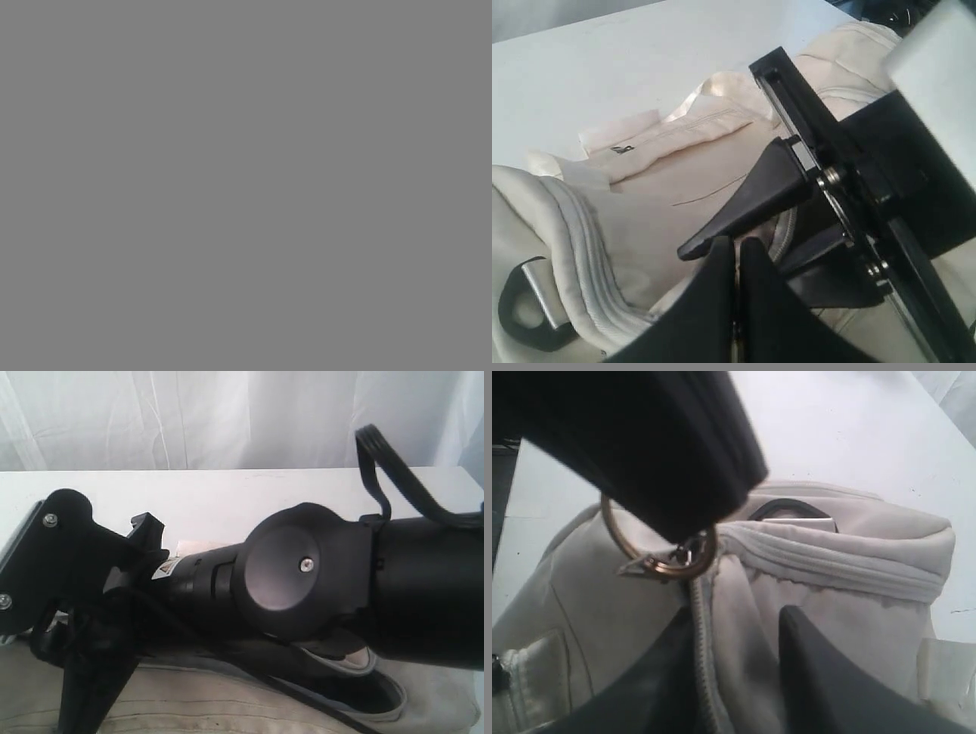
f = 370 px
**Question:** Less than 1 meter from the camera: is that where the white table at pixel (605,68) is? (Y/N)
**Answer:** Y

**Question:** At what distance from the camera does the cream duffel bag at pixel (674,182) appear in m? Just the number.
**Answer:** 0.390

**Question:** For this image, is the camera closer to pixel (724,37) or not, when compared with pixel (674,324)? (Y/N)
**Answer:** N

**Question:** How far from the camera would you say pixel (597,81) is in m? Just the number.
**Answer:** 0.615

